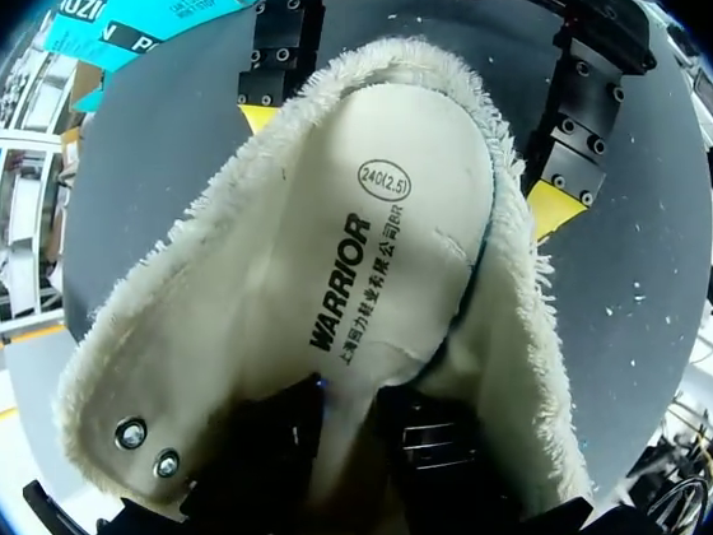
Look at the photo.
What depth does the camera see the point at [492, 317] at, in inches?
About 2.5 in.
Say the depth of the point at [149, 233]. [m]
Its depth is about 0.142 m.
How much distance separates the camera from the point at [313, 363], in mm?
Looks like 93 mm.
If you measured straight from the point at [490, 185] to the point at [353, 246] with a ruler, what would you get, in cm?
Approximately 4.6 cm.
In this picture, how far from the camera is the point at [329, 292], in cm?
The depth is 8.8 cm.
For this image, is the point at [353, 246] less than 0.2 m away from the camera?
Yep
